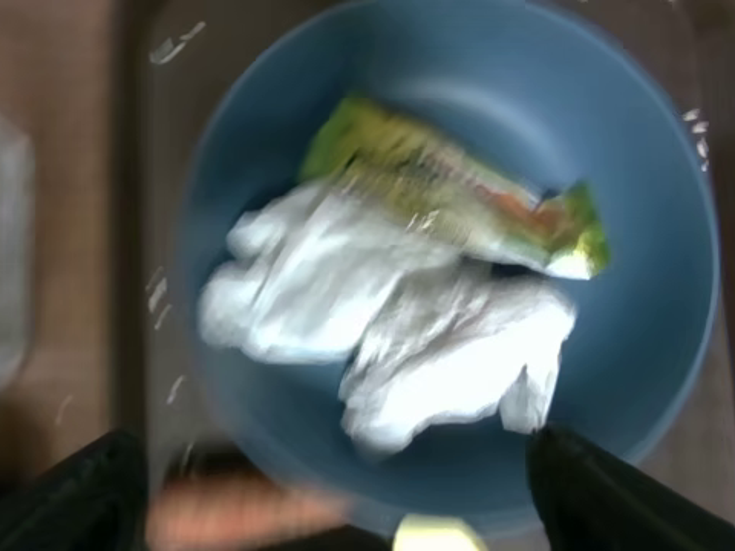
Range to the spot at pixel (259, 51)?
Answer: Roughly 228 mm
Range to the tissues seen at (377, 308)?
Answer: Roughly 196 mm
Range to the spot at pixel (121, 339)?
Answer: Roughly 210 mm
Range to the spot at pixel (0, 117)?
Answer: Roughly 212 mm
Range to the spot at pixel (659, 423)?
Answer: Roughly 187 mm
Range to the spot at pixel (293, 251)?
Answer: Roughly 194 mm
